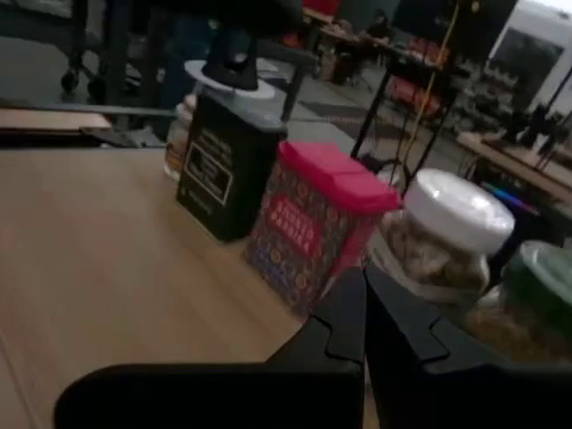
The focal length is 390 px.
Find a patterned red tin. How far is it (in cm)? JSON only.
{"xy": [312, 223], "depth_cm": 20.9}
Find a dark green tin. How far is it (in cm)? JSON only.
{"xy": [223, 166], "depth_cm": 23.3}
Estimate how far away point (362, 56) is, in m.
5.394
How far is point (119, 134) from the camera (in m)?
0.584
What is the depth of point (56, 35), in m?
2.098
